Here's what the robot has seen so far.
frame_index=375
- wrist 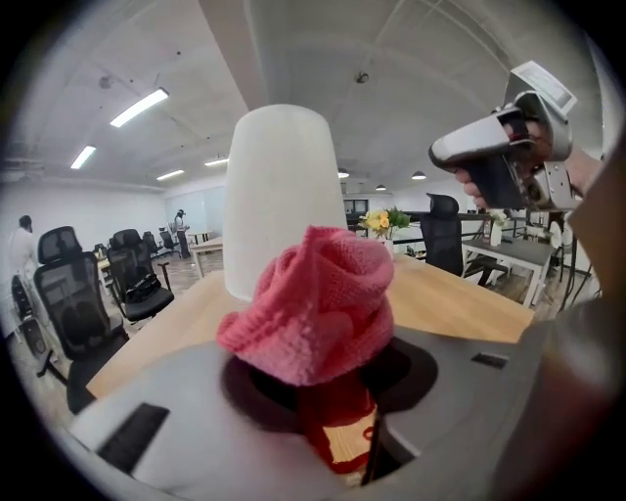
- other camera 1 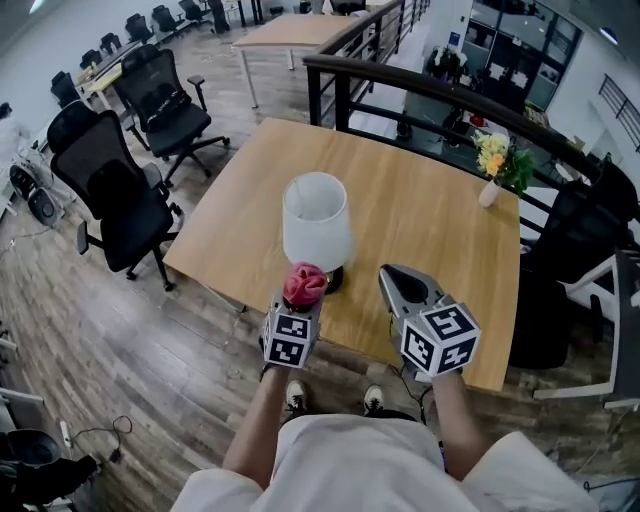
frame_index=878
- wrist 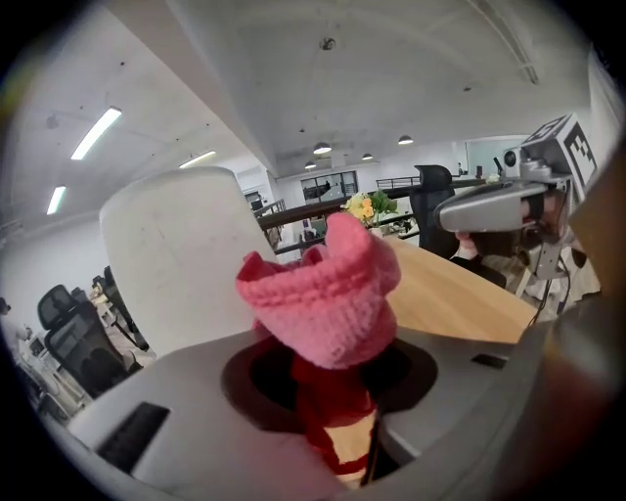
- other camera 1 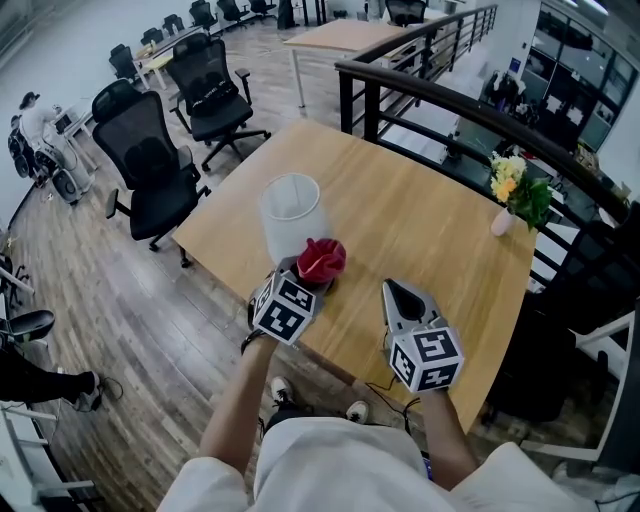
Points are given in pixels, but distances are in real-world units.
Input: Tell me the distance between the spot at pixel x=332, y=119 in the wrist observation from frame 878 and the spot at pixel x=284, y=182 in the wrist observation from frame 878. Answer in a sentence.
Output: The spot at pixel x=284, y=182 in the wrist observation from frame 878 lies at a distance from the spot at pixel x=332, y=119 in the wrist observation from frame 878 of about 3.25m.
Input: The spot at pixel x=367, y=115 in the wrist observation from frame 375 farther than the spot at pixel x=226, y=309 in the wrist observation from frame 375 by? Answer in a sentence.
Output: Relative to the camera, the spot at pixel x=367, y=115 in the wrist observation from frame 375 is deeper than the spot at pixel x=226, y=309 in the wrist observation from frame 375 by 2.35m.
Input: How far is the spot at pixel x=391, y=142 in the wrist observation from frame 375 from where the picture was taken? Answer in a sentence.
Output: Judging by eye, the spot at pixel x=391, y=142 in the wrist observation from frame 375 is 3.85m from the camera.
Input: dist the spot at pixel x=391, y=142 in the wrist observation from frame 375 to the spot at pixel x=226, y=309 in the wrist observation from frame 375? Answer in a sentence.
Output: The segment joining the spot at pixel x=391, y=142 in the wrist observation from frame 375 and the spot at pixel x=226, y=309 in the wrist observation from frame 375 has a length of 5.44m.
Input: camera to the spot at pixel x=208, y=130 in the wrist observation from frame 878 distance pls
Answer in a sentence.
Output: From where the picture was taken, the spot at pixel x=208, y=130 in the wrist observation from frame 878 is about 2.70m away.
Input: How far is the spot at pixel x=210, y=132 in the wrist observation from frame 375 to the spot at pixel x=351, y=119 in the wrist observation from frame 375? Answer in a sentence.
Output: The spot at pixel x=210, y=132 in the wrist observation from frame 375 and the spot at pixel x=351, y=119 in the wrist observation from frame 375 are 3.68m apart.
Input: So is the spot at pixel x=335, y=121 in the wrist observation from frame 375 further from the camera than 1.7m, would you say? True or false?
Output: true
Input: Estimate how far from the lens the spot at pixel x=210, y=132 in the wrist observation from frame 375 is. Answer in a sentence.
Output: The spot at pixel x=210, y=132 in the wrist observation from frame 375 sits 2.74m from the camera.
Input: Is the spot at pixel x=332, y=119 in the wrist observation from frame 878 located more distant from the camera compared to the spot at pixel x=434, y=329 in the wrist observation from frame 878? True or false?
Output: true
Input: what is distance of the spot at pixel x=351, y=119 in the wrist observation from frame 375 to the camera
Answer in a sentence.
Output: Seen from the camera, the spot at pixel x=351, y=119 in the wrist observation from frame 375 lies at a depth of 2.93m.
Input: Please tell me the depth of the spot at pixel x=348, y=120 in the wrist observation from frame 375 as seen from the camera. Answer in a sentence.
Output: In camera coordinates, the spot at pixel x=348, y=120 in the wrist observation from frame 375 has a depth of 2.98m.
